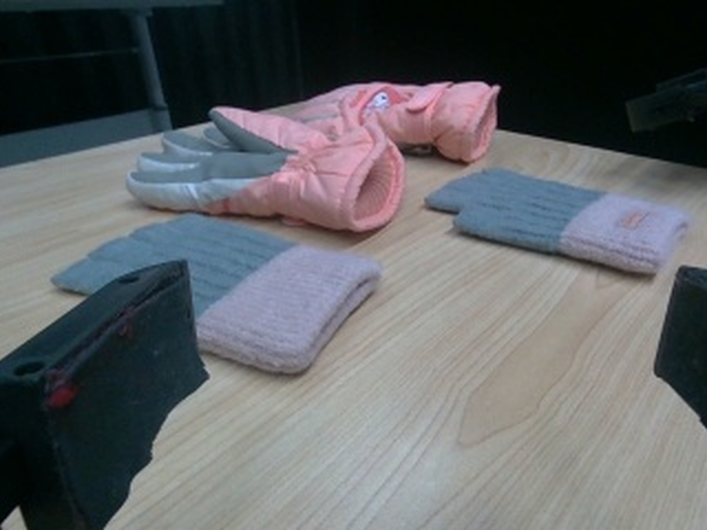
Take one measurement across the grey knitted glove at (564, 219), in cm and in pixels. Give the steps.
Physical size ≈ 14.9 cm
Edges: (435, 191), (675, 244)
Size in the image = √((675 - 435)² + (244 - 191)²) = 246 px
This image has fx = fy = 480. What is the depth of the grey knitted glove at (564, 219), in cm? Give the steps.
Depth = focal length · physical size / size in the image = 480 · 14.9 / 246 = 29.1 cm
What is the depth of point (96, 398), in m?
0.07
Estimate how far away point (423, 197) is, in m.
0.35
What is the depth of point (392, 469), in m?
0.15
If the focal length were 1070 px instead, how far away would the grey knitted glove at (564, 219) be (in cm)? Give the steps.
Depth = focal length · physical size / size in the image = 1070 · 14.9 / 246 = 64.8 cm
